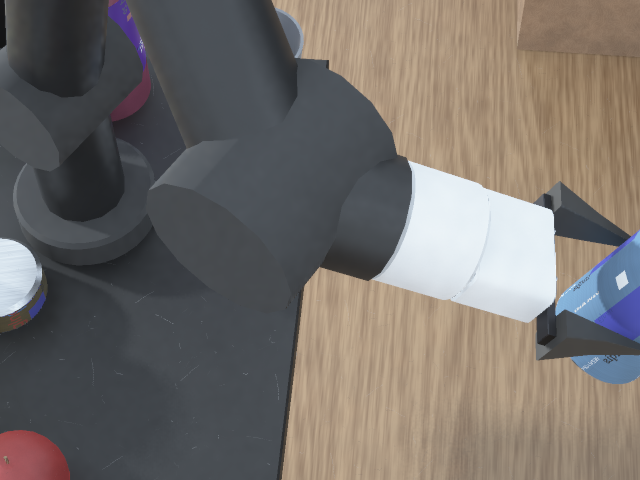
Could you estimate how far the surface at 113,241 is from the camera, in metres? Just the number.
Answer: 1.22
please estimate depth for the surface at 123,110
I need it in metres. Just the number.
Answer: 1.33
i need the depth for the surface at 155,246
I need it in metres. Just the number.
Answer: 1.26
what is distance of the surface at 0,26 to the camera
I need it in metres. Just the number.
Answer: 1.33
